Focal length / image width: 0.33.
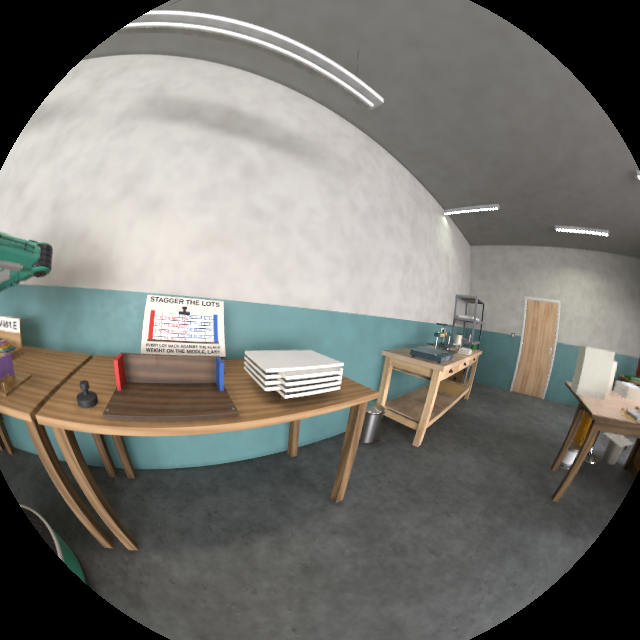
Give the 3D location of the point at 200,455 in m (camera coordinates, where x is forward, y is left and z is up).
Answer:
(1.115, 0.838, -0.950)

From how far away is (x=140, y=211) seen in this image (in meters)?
0.770

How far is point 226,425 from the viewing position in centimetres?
54.5

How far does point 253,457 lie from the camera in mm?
1371

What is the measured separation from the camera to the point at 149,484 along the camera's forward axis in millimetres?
746

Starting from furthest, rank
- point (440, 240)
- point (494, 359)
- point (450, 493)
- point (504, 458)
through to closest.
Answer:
point (494, 359), point (440, 240), point (504, 458), point (450, 493)

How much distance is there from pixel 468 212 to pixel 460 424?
10.948 feet

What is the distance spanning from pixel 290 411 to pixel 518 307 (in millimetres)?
5015

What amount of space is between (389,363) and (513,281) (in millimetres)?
3911

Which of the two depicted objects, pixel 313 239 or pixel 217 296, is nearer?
pixel 217 296

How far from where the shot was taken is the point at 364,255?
5.937 ft

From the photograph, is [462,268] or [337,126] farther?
[462,268]

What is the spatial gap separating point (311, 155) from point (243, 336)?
1.483 meters

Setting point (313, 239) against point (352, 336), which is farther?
point (352, 336)

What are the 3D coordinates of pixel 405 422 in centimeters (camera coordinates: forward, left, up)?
(184.8, -85.8, -102.8)

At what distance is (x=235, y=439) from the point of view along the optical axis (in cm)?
127.5

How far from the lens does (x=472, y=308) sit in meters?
4.061

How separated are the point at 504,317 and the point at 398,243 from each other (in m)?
3.504

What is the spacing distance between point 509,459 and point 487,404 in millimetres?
1680

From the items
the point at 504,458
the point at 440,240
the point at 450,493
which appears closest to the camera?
the point at 450,493

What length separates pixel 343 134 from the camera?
1.503 meters

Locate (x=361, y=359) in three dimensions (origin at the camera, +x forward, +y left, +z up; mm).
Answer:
(1943, -388, -370)

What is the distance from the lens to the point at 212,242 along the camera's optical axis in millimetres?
1069
